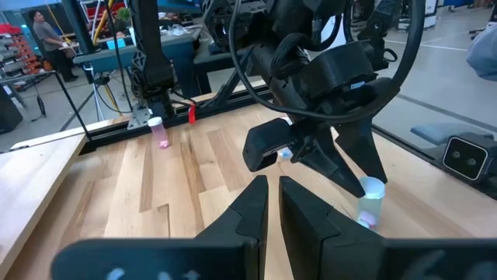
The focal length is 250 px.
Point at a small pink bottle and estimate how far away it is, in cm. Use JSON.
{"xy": [156, 125], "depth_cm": 49.6}
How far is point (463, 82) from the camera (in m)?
2.526
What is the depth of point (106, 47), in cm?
100.4
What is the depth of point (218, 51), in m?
0.992
